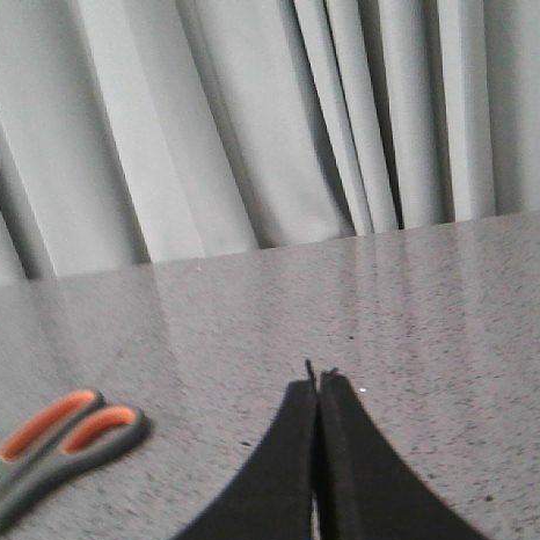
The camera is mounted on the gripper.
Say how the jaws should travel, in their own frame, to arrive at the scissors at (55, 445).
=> 0.145 metres to the left, 0.132 metres down, 0.164 metres forward
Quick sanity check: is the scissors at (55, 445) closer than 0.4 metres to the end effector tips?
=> yes
